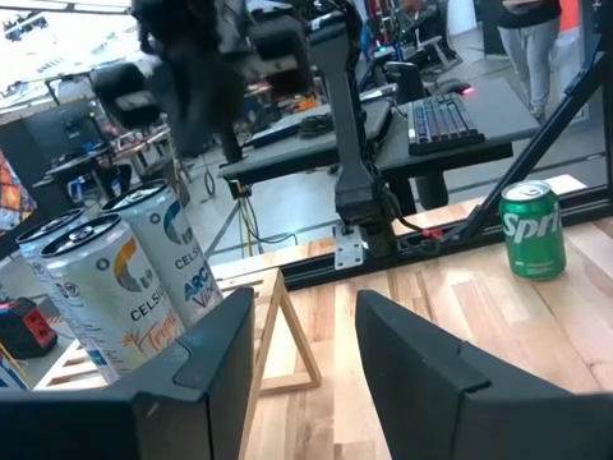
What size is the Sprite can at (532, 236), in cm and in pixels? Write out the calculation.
True span: about 13.0 cm
Edges: (525, 182), (538, 279)
Span in pixels = sqrt((538 - 525)^2 + (279 - 182)^2) = 98 px
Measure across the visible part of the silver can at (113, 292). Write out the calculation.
True span: about 5.3 cm
Edges: (76, 315), (152, 270)
Span in pixels = sqrt((152 - 76)^2 + (315 - 270)^2) = 88 px
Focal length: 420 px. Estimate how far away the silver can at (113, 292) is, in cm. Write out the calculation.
Distance = focal length * true span / span in pixels = 420 * 5.3 / 88 = 25.3 cm
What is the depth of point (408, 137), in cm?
107.0
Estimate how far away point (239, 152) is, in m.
1.231
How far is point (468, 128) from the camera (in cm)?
93.2
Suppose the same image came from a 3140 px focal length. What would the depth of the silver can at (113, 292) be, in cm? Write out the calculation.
Distance = focal length * true span / span in pixels = 3140 * 5.3 / 88 = 189.1 cm
